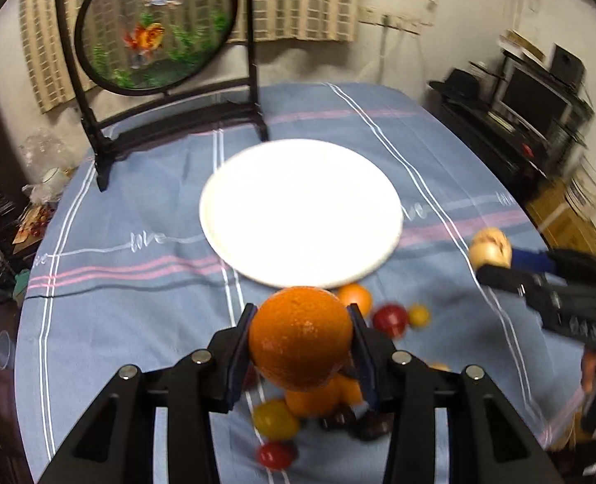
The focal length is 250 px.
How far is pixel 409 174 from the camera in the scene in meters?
0.386

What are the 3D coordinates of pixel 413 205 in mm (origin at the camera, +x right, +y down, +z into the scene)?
(173, -55, 349)

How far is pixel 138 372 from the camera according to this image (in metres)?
0.064

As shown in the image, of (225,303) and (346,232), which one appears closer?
(225,303)

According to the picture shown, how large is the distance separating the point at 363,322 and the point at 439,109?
1.425 meters

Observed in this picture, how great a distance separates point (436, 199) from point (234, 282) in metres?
0.322

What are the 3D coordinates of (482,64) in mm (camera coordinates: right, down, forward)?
(1038, -1003, 869)

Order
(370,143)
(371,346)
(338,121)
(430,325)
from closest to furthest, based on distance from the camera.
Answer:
(371,346) → (430,325) → (370,143) → (338,121)

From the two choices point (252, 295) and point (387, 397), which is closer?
point (387, 397)

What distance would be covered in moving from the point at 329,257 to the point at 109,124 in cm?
47.9

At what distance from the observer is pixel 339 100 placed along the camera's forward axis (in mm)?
532

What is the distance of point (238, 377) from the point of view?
0.078m

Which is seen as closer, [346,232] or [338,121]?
[346,232]

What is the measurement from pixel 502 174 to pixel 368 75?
2.498 ft

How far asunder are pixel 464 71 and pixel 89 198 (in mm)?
1525

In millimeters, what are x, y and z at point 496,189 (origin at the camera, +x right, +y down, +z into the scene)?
(388, -103, 378)

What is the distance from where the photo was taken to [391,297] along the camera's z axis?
0.266 m

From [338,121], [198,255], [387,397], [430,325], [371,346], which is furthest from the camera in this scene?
[338,121]

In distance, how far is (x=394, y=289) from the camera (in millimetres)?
271

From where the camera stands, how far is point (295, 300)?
9.5cm

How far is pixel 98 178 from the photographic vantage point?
36.8 cm

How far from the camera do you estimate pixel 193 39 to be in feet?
1.008

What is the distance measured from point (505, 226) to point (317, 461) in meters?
0.437
